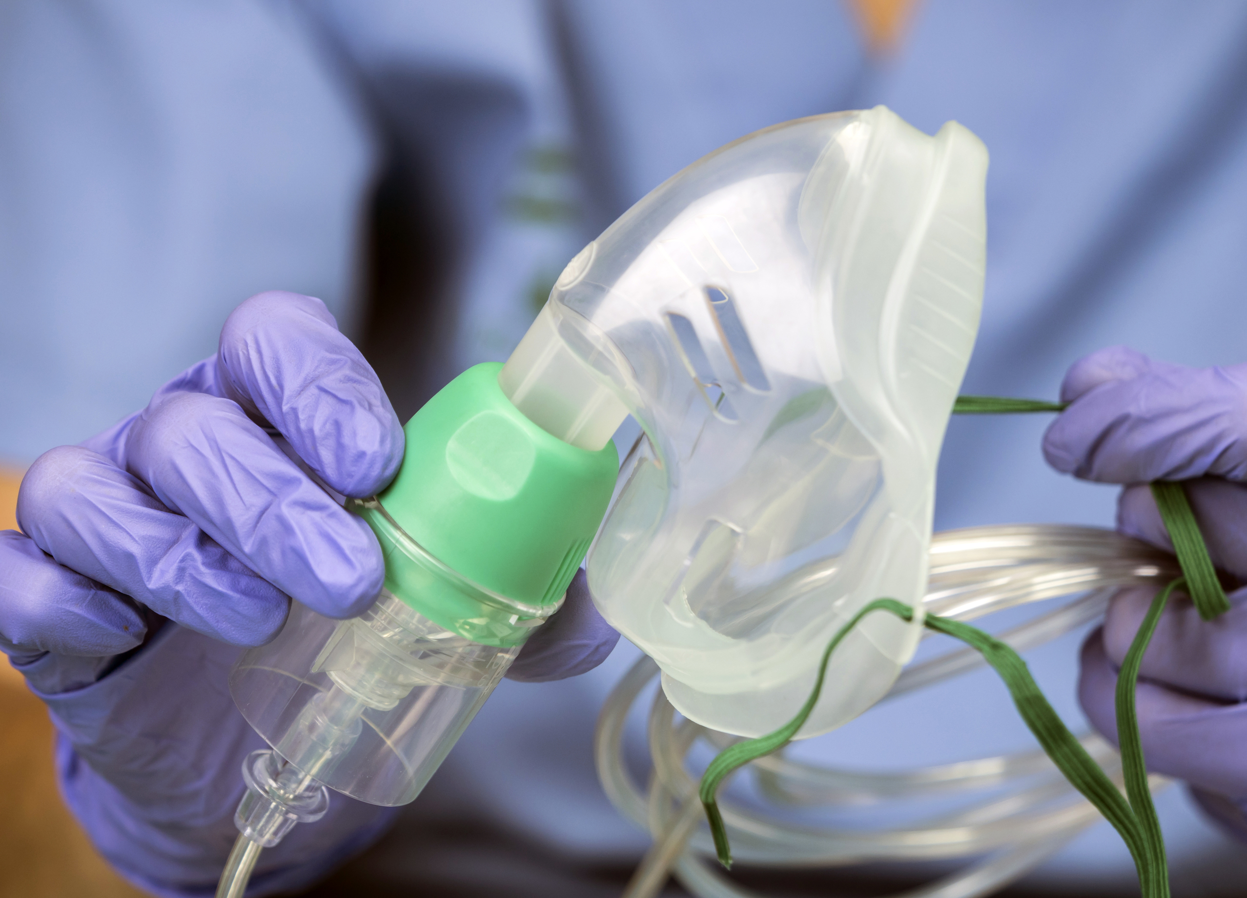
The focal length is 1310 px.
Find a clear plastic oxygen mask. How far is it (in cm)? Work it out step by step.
Position in the image: (772, 401)
Endpoints: (717, 725), (822, 117)
Span in the image = sqrt((822 - 717)^2 + (725 - 117)^2) = 617 px
Real span: about 11.5 cm
Depth = focal length * real span / span in the image = 1310 * 11.5 / 617 = 24.4 cm
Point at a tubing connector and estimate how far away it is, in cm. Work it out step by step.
Position in the image: (277, 799)
Endpoints: (252, 841), (295, 766)
Span in the image = sqrt((295 - 252)^2 + (841 - 766)^2) = 86 px
Real span: about 1.8 cm
Depth = focal length * real span / span in the image = 1310 * 1.8 / 86 = 27.4 cm
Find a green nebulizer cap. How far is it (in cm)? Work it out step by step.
Position in the image: (491, 508)
Endpoints: (441, 626), (581, 374)
Span in the image = sqrt((581 - 441)^2 + (626 - 374)^2) = 288 px
Real span: about 5.4 cm
Depth = focal length * real span / span in the image = 1310 * 5.4 / 288 = 24.6 cm
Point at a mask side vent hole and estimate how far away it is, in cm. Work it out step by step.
Position in the image: (700, 366)
Endpoints: (670, 311), (731, 421)
Span in the image = sqrt((731 - 670)^2 + (421 - 311)^2) = 126 px
Real span: about 2.4 cm
Depth = focal length * real span / span in the image = 1310 * 2.4 / 126 = 25.0 cm
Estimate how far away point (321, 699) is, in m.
0.260
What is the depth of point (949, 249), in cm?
23.7
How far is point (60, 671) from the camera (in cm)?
31.9
